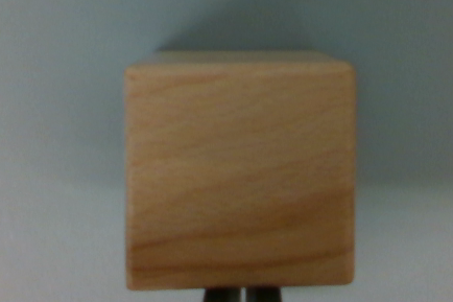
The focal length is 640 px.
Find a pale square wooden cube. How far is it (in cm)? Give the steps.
Pixel: (239, 138)
Endpoints: (126, 170), (354, 170)
Span in pixels = 354 − 126 = 228 px
Real span ≈ 4.2 cm
Depth = focal length × real span ÷ span in pixels = 640 × 4.2 ÷ 228 = 11.8 cm
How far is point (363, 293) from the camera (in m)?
0.169
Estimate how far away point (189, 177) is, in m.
0.117
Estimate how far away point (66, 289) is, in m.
0.166
